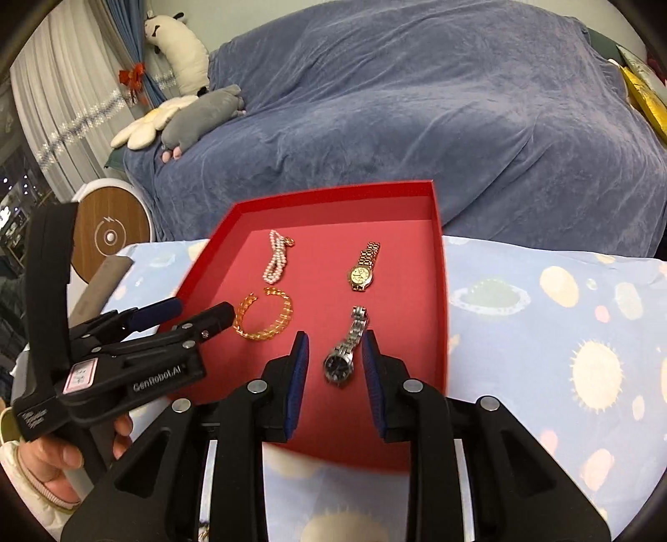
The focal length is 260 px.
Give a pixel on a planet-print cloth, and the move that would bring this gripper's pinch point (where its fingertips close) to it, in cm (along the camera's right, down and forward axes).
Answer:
[542,317], offset (17.4, 0.3, 3.1)

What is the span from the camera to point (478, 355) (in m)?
0.161

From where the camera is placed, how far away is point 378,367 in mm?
93

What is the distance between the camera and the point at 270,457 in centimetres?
14.8

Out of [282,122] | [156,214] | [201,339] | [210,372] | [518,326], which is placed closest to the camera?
[201,339]

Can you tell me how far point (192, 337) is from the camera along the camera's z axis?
128 millimetres

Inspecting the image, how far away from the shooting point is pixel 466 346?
0.168 m

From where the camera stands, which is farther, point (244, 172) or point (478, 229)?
point (244, 172)

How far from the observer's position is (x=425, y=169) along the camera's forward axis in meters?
0.565

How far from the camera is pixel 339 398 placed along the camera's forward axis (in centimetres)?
17.0

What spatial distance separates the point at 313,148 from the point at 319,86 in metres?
0.444

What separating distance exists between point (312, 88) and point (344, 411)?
3.566ft

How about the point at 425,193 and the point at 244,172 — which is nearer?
the point at 425,193

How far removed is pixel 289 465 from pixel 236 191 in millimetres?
822

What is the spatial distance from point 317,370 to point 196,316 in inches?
3.91

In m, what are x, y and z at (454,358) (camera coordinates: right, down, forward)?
(0.088, 0.064, 0.165)

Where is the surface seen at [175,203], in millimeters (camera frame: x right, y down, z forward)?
(-673, -285, 915)

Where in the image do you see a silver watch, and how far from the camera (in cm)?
(345, 348), 18.0 cm

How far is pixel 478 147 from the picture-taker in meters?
0.488
